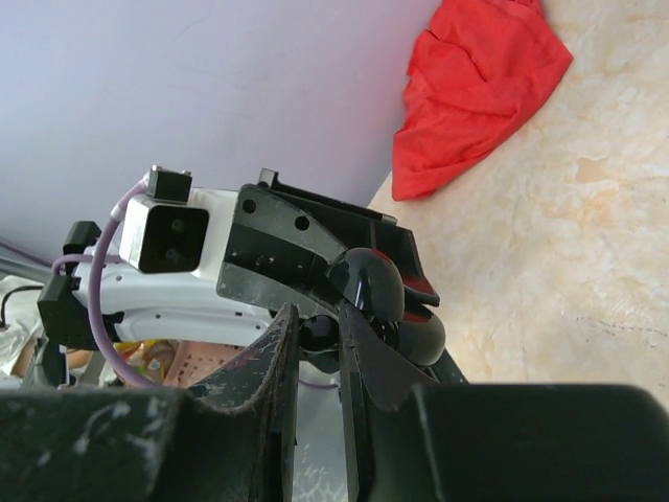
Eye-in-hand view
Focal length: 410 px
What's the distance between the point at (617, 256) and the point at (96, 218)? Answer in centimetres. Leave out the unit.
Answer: 74.2
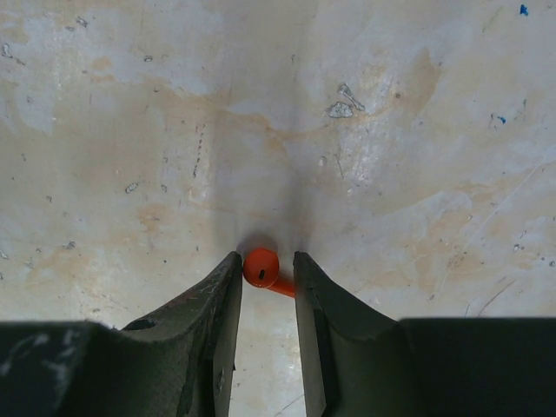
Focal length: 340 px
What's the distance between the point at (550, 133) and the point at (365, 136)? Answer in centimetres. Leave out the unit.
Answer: 6.9
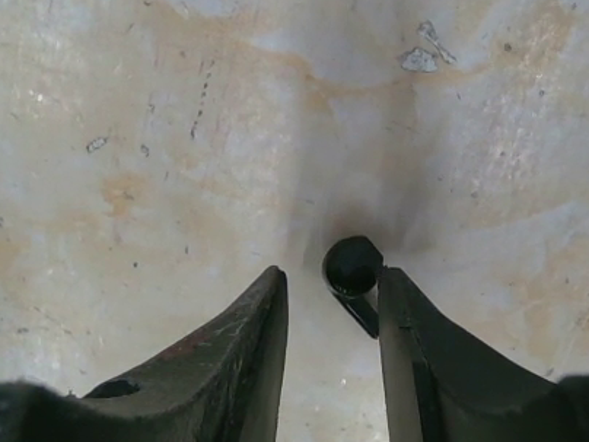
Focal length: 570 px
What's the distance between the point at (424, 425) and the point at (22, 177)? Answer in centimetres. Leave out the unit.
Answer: 13.4
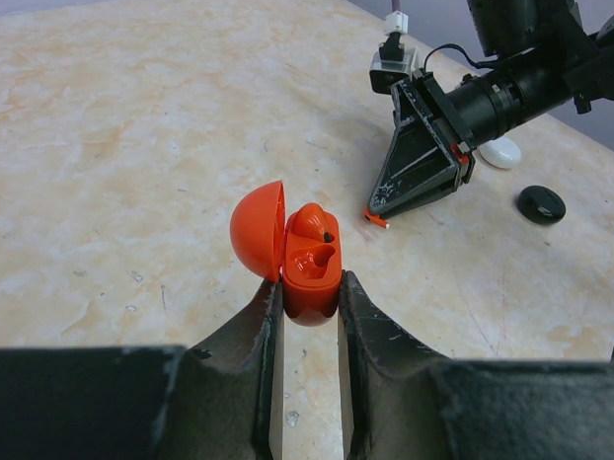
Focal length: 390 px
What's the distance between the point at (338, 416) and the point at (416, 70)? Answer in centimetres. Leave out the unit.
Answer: 28.2
